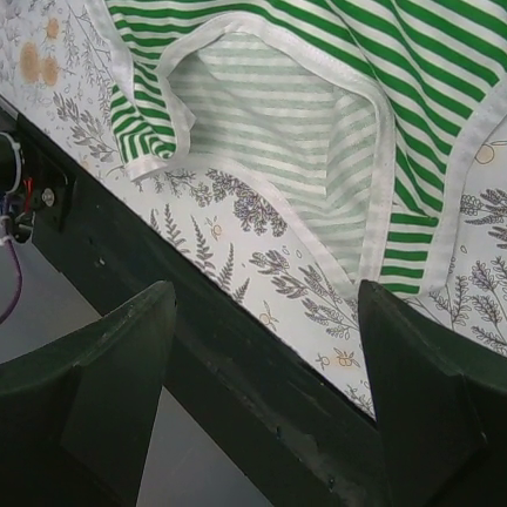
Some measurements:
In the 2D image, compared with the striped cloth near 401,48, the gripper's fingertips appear lower.
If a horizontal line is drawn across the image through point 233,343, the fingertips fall above it.
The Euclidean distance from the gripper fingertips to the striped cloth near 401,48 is 126 mm.
